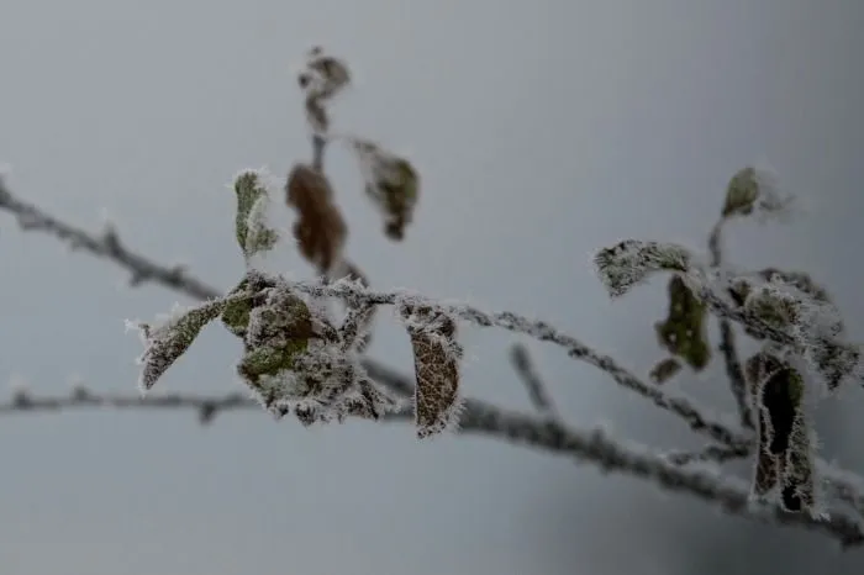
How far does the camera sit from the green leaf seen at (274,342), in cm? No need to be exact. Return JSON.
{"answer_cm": 27}

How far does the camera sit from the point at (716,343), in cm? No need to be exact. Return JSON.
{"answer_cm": 40}

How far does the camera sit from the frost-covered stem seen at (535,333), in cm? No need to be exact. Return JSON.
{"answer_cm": 29}

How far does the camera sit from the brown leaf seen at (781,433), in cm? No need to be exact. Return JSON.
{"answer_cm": 30}

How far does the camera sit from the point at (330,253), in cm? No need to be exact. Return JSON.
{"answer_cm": 39}

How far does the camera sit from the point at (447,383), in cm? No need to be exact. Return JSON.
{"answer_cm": 28}

